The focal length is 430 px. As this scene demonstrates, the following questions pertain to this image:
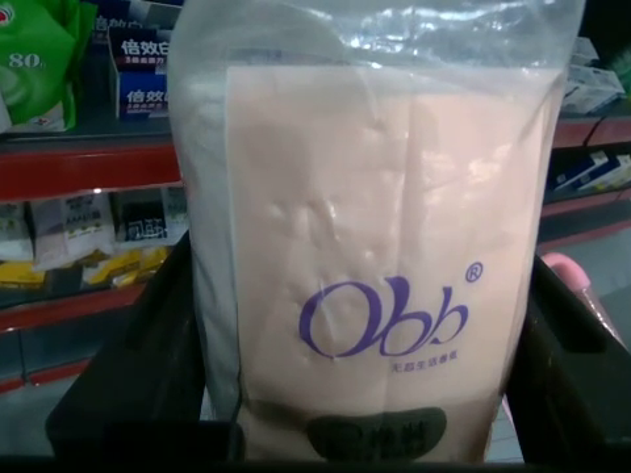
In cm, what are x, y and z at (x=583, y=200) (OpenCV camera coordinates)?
(75.7, -10.2, 124.0)

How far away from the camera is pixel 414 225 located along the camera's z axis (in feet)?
0.233

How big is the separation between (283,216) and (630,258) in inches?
91.93

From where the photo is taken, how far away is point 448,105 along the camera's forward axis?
6.7 cm

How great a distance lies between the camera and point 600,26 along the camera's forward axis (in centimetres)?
64.8

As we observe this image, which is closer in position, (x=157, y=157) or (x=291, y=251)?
(x=291, y=251)

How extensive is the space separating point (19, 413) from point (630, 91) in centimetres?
135.0

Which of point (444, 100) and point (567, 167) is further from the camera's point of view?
point (567, 167)

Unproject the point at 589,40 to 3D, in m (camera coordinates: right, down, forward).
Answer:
(0.411, -0.296, 0.656)

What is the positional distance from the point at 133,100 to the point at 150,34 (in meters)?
0.049

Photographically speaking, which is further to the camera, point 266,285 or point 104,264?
point 104,264

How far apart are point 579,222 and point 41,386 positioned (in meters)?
1.843

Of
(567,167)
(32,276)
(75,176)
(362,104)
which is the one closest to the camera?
(362,104)

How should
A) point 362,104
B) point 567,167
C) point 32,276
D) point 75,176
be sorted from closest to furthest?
1. point 362,104
2. point 75,176
3. point 32,276
4. point 567,167

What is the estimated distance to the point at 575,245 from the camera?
1.799 meters

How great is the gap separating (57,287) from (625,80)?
911 millimetres

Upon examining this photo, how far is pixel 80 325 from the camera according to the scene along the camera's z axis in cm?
98.7

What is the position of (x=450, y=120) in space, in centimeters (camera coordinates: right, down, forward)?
(2.1, -1.8, 6.7)

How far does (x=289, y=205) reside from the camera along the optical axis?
7.0cm

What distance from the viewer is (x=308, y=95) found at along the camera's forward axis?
2.52 inches

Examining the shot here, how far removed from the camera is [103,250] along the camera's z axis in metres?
0.620

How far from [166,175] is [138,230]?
30.1 cm

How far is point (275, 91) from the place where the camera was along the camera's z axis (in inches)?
2.54
